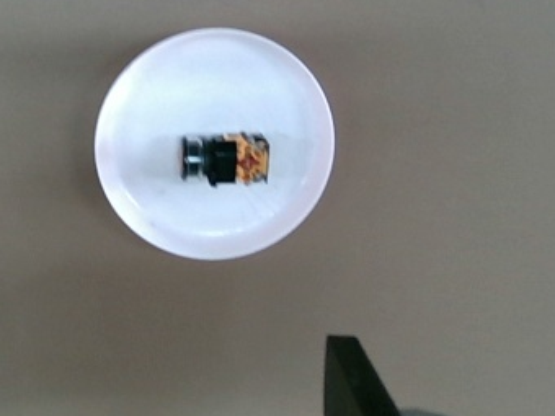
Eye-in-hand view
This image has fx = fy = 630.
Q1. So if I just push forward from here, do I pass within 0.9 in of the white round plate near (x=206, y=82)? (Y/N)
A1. N

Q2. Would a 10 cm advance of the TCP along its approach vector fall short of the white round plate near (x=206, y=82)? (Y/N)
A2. Y

